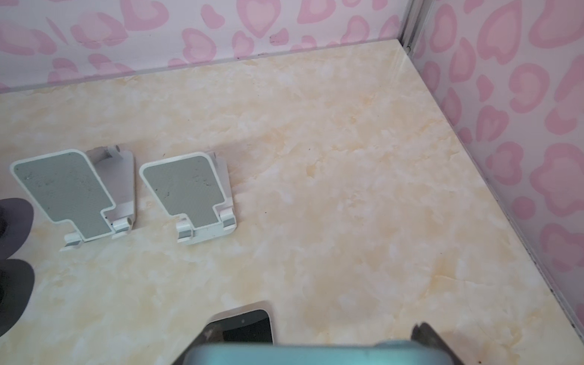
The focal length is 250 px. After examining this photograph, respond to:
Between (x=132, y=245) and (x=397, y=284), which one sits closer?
(x=397, y=284)

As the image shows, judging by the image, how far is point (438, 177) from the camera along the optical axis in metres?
0.346

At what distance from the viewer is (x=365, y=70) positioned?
457mm

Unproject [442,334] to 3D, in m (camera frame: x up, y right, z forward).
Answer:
(-0.155, 0.165, 0.253)

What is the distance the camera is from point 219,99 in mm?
430

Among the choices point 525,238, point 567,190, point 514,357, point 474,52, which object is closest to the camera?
point 514,357

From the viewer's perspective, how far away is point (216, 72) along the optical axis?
46.1cm

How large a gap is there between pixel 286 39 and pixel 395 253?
41.4 centimetres

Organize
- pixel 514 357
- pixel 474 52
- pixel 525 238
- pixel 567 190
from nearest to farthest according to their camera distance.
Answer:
pixel 514 357, pixel 567 190, pixel 525 238, pixel 474 52

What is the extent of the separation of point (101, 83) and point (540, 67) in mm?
648

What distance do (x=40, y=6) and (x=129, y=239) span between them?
345 mm

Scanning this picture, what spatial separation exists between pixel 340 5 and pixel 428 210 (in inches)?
14.71

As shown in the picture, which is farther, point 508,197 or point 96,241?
point 508,197

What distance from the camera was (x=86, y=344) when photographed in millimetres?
267

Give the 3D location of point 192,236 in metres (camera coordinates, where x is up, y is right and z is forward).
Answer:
(-0.060, -0.115, 0.303)

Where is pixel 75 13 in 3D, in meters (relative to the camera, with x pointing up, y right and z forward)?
(0.231, -0.317, 0.413)

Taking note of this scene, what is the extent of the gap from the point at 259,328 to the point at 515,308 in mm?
291

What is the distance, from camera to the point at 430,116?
40.1cm

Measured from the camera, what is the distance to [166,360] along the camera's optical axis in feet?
0.840

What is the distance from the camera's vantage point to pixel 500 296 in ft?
0.876

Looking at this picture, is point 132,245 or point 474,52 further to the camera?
point 474,52

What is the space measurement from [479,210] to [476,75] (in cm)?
21.6

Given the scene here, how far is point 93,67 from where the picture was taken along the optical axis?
476 millimetres
